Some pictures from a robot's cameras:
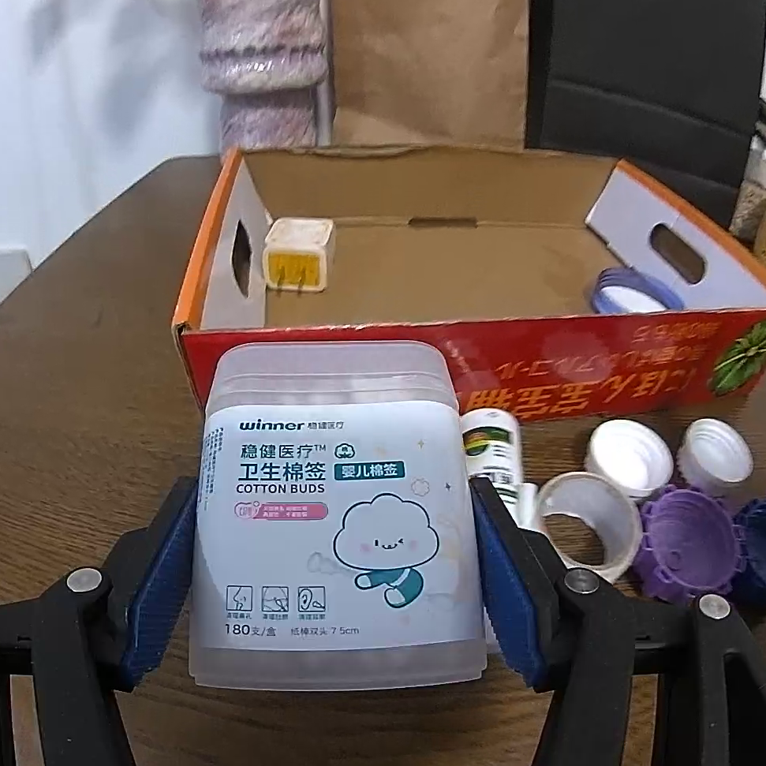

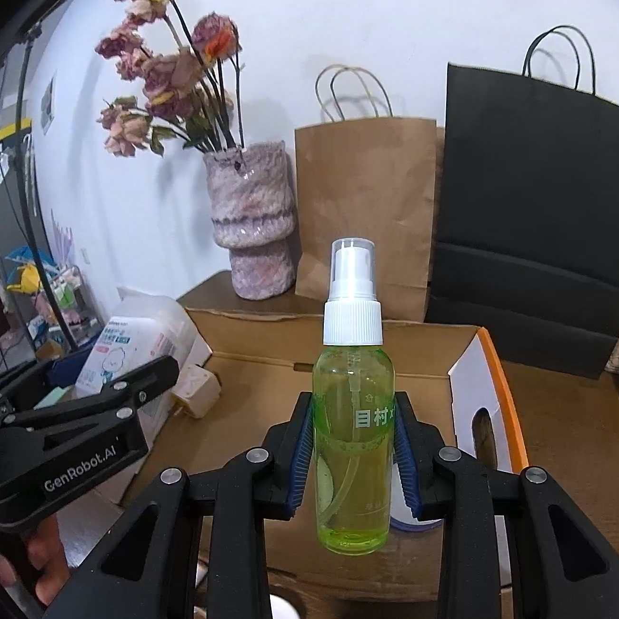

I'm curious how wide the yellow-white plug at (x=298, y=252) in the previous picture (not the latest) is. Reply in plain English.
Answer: The real-world width of the yellow-white plug at (x=298, y=252) in the previous picture (not the latest) is close to 4.0cm.
